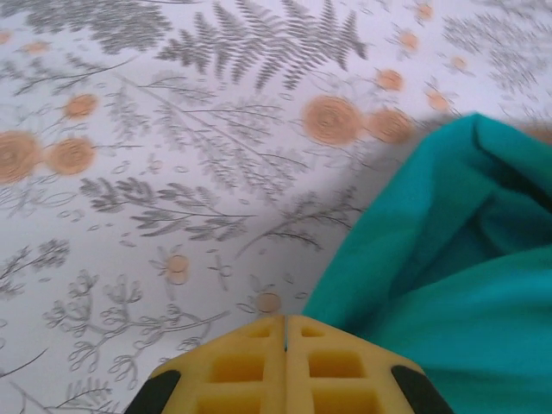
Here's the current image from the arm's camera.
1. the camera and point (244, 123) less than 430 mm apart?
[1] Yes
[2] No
1
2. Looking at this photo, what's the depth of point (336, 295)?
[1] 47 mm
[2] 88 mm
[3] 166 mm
3
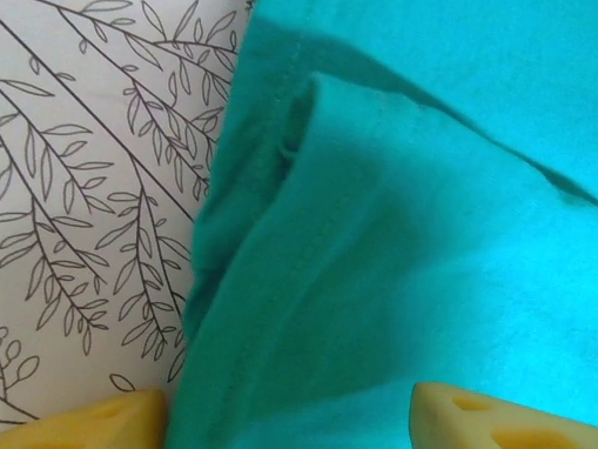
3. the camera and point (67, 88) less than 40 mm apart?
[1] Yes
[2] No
2
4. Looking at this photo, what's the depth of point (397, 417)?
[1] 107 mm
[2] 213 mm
1
